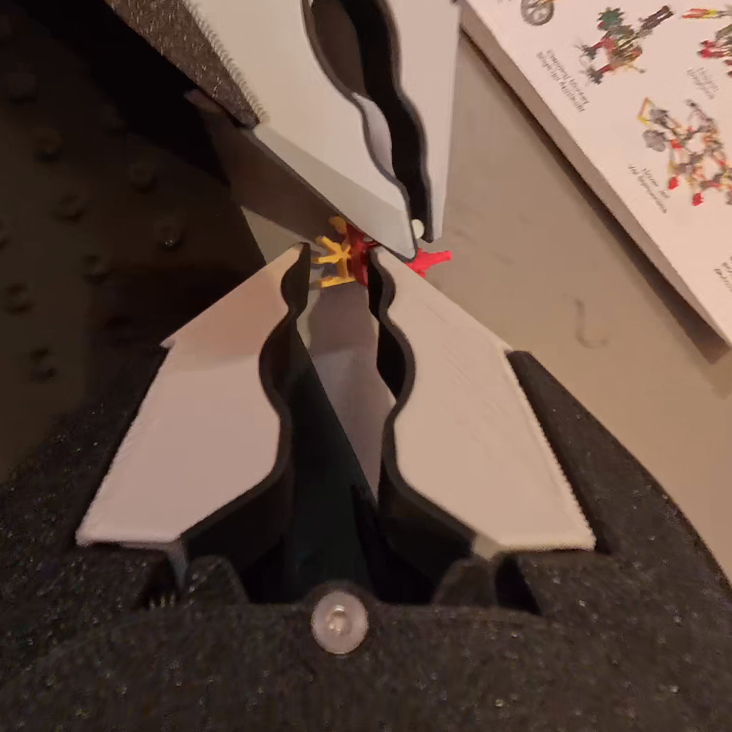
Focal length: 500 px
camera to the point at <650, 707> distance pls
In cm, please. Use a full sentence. The distance from the camera to the point at <650, 707> is 5.2 cm.
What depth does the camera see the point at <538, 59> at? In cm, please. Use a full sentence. The point at <538, 59> sits 17.7 cm from the camera.
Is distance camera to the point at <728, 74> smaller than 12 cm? No
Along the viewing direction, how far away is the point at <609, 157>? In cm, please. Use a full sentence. Along the camera's viewing axis, the point at <609, 157> is 17.9 cm out.
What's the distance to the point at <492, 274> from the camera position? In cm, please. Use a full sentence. Along the camera's viewing axis, the point at <492, 274> is 18.5 cm out.
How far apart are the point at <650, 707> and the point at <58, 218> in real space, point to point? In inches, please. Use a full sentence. The distance separating the point at <650, 707> and the point at <58, 218> is roughly 6.8 in.
